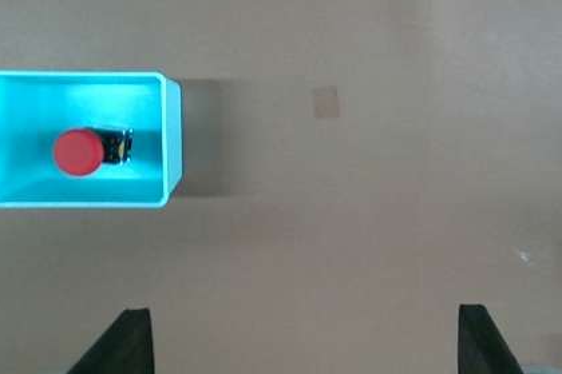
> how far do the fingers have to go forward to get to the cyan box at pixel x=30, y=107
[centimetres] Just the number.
30.0
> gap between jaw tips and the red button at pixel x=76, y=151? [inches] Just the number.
12.2
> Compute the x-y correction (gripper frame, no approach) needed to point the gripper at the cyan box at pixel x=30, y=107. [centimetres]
left: 26.8; up: 5.0
